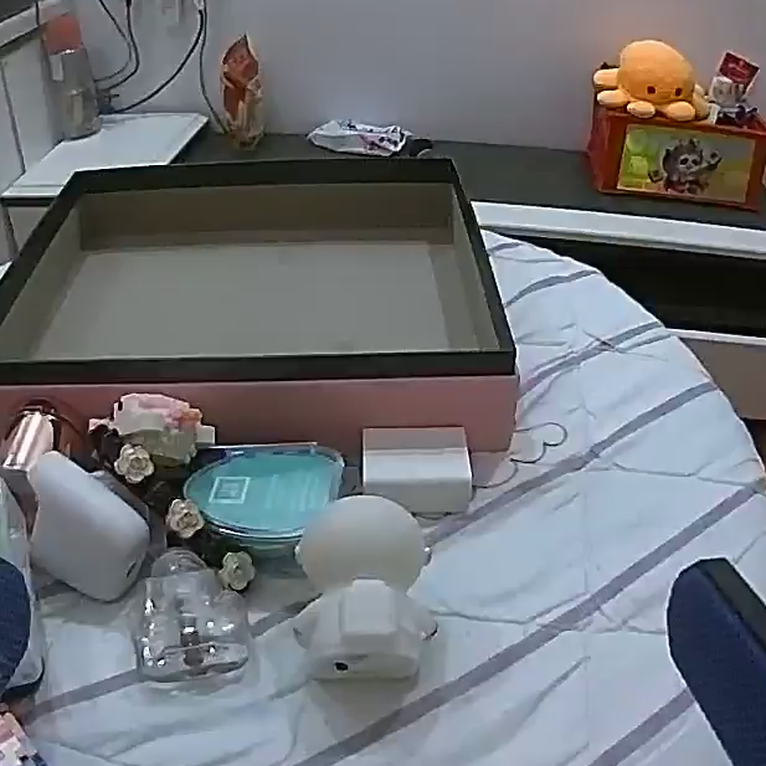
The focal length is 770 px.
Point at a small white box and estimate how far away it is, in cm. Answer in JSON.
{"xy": [422, 471], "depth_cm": 34.3}
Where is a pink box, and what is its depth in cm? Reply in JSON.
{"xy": [327, 302], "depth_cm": 48.5}
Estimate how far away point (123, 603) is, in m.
0.309
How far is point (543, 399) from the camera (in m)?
0.407
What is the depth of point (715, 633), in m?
0.091
